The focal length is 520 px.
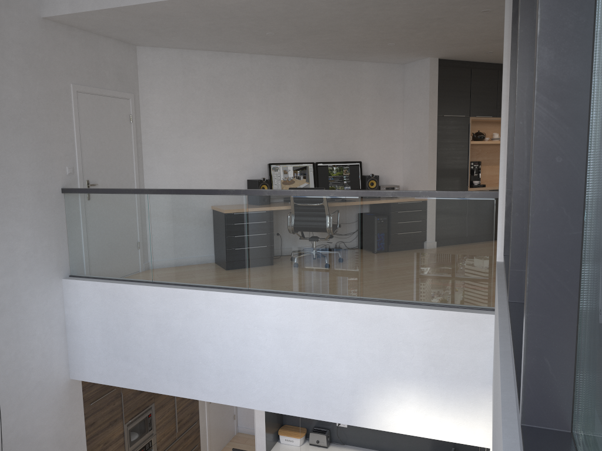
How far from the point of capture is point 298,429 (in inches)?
282

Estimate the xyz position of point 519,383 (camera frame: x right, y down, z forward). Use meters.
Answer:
(0.69, 0.50, 1.64)

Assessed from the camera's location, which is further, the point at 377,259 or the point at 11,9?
the point at 11,9

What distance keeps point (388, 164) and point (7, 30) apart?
517cm

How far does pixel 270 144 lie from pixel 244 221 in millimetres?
2706

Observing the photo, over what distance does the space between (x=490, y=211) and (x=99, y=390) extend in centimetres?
453

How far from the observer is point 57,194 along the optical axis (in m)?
5.12

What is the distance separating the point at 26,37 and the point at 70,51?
1.71 ft

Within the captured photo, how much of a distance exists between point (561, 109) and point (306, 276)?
3274 mm

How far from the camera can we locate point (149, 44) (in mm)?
6128

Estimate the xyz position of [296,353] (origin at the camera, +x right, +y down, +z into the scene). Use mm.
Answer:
(-42, 1089, 4419)

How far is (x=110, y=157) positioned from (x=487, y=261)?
4.13 m

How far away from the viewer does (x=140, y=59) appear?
20.4 feet

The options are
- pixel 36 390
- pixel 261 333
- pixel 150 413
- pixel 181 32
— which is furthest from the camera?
pixel 150 413

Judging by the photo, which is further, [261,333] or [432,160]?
[432,160]

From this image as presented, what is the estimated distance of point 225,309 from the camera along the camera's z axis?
4.60 meters

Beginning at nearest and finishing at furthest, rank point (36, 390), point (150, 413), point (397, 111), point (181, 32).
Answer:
point (36, 390) < point (181, 32) < point (150, 413) < point (397, 111)

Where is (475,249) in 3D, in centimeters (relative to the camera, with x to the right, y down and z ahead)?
(131, 18, 390)

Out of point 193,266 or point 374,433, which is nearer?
point 193,266

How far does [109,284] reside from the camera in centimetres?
501

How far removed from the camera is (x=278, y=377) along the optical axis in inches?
177

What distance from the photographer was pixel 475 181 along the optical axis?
8.01m

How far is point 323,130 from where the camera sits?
7.33 metres
